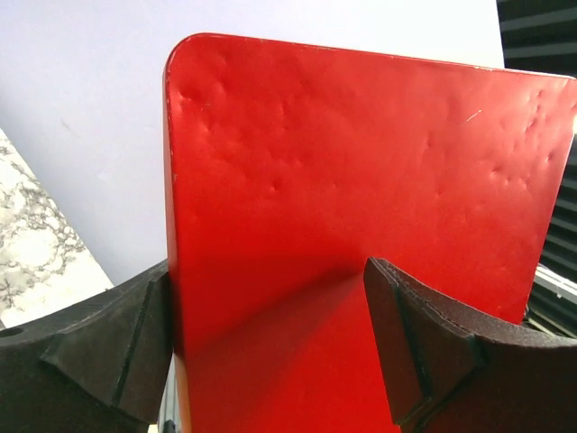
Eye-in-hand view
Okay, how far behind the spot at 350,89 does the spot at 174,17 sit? approximately 0.464 metres
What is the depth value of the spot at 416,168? approximately 0.151 metres
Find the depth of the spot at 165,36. approximately 0.600 metres
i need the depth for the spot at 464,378 approximately 0.066 metres
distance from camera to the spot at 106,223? approximately 0.668 metres
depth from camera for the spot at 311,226 approximately 0.136 metres
